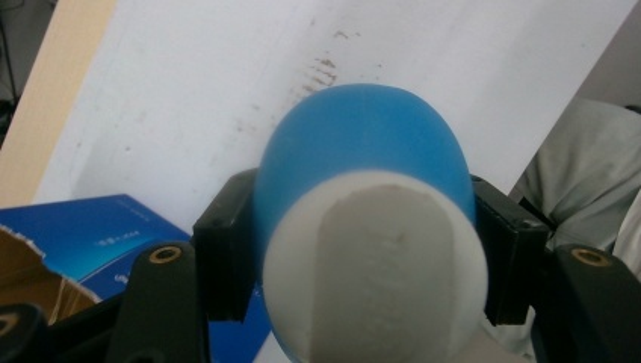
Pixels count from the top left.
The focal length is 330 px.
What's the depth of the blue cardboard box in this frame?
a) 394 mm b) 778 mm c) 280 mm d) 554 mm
c
